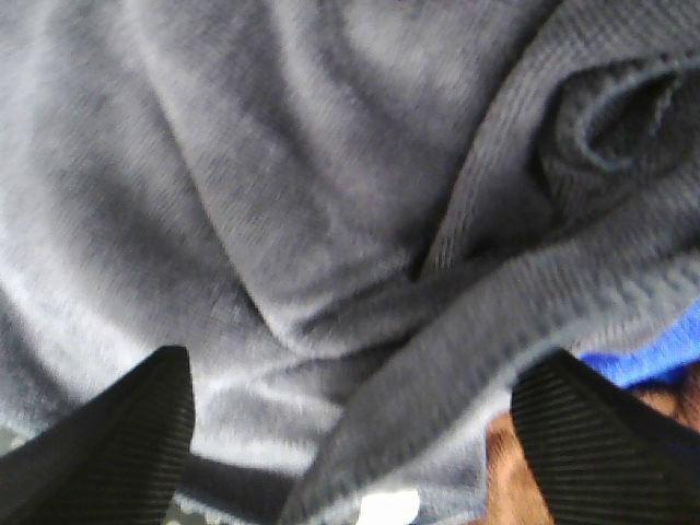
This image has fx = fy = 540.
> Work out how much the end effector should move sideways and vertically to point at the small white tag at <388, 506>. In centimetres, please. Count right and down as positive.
[1.2, 5.5]
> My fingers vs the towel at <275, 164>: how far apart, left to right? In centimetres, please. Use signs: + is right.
-1.6
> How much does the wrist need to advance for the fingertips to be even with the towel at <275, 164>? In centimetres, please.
2.1
